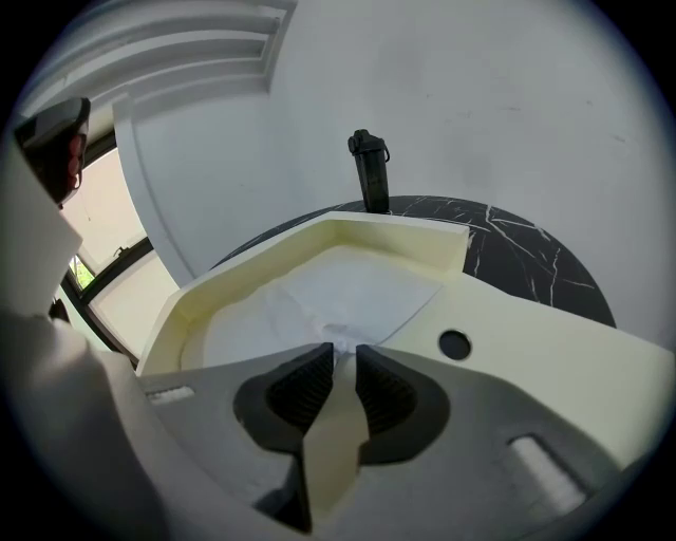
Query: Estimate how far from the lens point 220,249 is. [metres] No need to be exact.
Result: 0.88
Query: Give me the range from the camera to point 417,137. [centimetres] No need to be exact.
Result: 48
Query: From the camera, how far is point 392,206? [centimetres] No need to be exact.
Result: 45
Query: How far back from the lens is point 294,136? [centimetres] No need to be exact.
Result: 85
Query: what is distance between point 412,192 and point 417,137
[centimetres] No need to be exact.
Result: 22
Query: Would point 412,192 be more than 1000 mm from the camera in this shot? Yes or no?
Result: no
